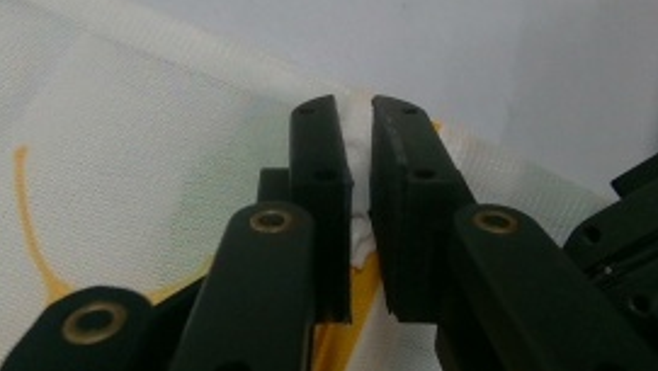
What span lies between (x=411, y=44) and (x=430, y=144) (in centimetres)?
5.9

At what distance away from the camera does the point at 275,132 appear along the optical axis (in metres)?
0.115

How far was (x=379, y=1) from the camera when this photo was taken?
0.439 ft

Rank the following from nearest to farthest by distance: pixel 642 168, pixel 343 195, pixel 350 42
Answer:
1. pixel 343 195
2. pixel 642 168
3. pixel 350 42

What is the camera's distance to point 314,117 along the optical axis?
3.43 inches

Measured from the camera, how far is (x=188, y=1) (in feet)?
0.406

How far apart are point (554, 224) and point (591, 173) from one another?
0.018 meters

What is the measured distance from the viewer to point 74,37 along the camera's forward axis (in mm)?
115

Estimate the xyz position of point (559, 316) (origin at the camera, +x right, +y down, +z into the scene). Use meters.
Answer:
(0.021, 0.012, 0.048)

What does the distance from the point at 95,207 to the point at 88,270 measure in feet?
0.041

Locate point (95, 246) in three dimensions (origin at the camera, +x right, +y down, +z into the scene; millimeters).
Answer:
(-45, 12, 100)

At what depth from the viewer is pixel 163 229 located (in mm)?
104

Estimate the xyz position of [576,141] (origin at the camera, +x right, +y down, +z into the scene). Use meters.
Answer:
(0.060, -0.011, 0.128)

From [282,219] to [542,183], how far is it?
0.264 feet

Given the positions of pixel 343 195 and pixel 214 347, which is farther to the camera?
pixel 343 195

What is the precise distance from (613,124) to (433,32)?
0.165 ft

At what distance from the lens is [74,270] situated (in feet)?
0.322

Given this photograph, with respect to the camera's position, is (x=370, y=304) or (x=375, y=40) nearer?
(x=370, y=304)

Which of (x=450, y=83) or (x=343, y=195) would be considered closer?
(x=343, y=195)

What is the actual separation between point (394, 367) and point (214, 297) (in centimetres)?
6.2

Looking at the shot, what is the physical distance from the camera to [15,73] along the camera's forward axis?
0.361ft

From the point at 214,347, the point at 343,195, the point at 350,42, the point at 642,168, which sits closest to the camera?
the point at 214,347

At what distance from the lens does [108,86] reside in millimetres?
112
